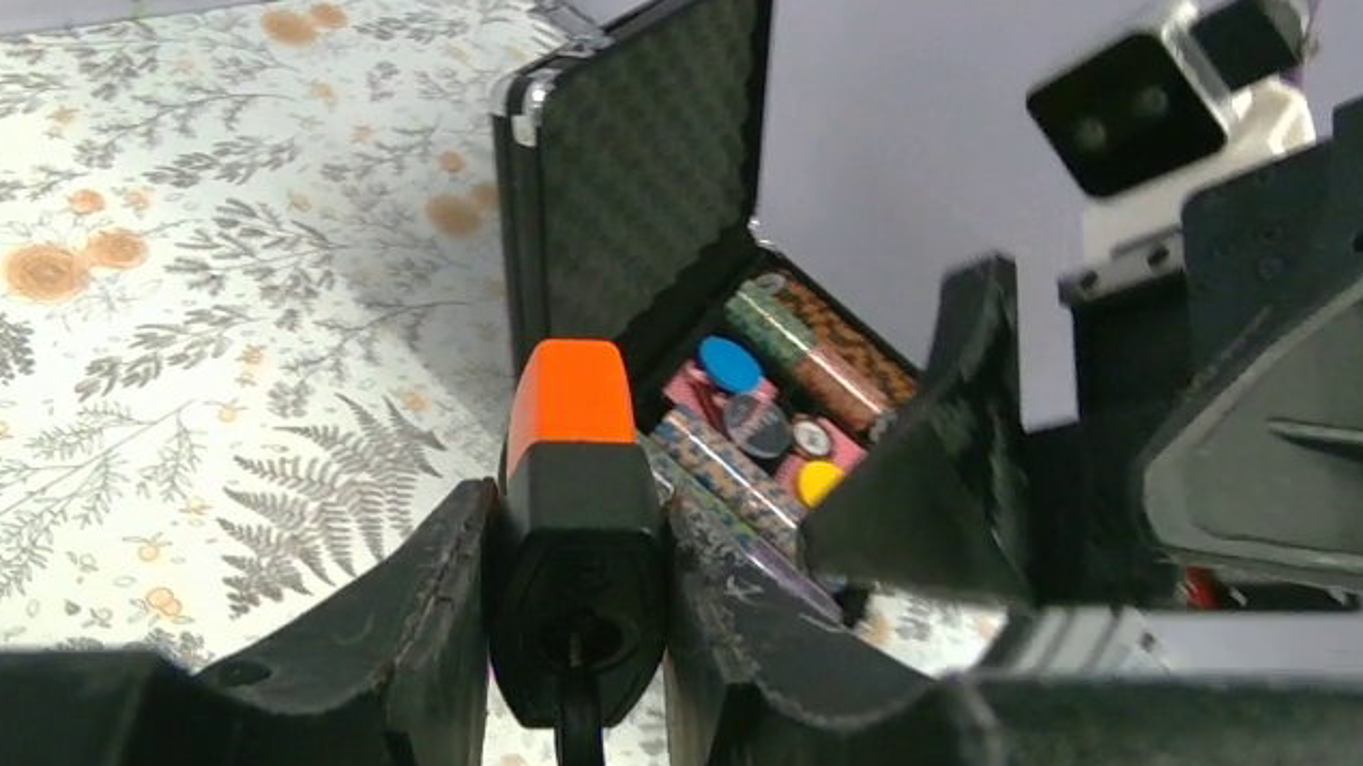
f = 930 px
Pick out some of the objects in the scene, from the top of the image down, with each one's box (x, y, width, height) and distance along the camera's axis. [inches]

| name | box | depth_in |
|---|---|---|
| blue poker chip | [698, 337, 66, 58] | 26.0 |
| black poker chip | [723, 393, 69, 68] | 25.1 |

